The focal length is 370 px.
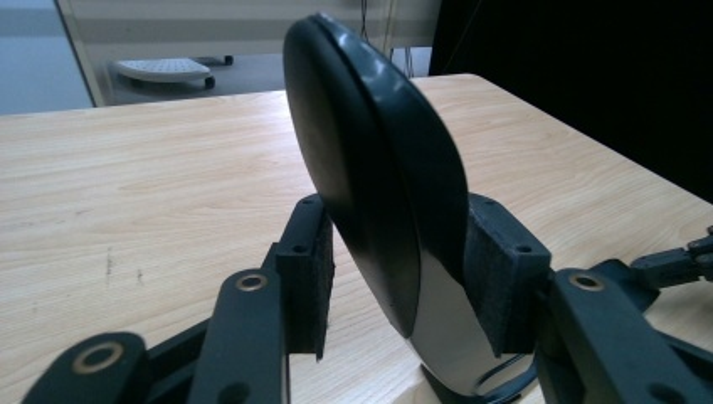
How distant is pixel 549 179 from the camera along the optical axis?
18.17 inches

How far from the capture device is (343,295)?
288mm

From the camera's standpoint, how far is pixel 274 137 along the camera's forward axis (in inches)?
18.00

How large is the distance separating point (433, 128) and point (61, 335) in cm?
28.6

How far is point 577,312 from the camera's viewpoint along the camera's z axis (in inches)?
2.43

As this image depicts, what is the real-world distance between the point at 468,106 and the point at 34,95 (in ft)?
4.306

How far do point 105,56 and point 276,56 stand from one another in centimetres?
118.2

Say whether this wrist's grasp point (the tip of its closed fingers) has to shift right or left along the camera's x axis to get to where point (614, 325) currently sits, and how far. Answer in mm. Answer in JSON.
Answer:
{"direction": "right", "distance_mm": 32}

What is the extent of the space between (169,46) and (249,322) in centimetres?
151.7

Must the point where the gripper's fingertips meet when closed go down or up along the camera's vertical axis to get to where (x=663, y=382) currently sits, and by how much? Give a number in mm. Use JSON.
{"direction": "down", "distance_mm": 17}

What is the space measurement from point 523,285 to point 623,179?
52.4 centimetres

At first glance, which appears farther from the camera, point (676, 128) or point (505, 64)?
point (505, 64)

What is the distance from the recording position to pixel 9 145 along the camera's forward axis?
380mm

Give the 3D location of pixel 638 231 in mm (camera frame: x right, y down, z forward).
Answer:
(311, 33, 401)

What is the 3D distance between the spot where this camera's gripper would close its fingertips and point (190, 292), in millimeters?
218

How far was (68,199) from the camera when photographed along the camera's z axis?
330mm

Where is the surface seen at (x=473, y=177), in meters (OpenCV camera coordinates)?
(0.140, -0.029, 0.442)

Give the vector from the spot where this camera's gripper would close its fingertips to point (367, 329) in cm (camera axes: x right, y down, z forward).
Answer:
(-0.2, 8.6, 15.5)

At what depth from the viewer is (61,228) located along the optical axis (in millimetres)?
305

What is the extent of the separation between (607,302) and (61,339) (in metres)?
0.301

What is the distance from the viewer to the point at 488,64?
133.2cm

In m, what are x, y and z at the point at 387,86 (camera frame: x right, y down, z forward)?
(0.006, -0.021, 0.067)

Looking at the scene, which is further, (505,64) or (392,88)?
(505,64)

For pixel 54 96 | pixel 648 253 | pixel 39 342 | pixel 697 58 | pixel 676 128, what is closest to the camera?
pixel 39 342

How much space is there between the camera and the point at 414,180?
0.070 meters

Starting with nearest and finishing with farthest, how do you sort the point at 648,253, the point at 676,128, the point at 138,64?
the point at 648,253
the point at 676,128
the point at 138,64
